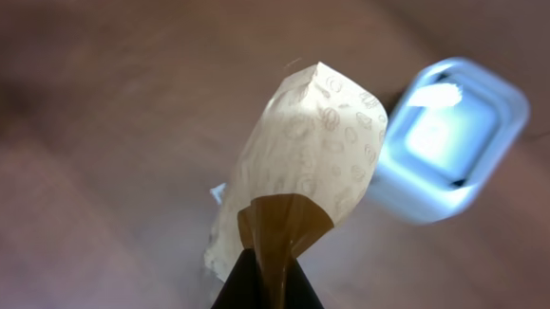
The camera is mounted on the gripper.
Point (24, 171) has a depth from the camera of 28 cm.
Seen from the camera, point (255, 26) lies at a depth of 34 cm.
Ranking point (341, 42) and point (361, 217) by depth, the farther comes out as point (341, 42).
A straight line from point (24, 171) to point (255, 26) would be 27 cm long.
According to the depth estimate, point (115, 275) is 27 cm from the camera.
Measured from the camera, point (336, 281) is 28 cm away.
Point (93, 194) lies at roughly 28 cm from the camera.
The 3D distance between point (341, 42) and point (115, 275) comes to 33 cm.
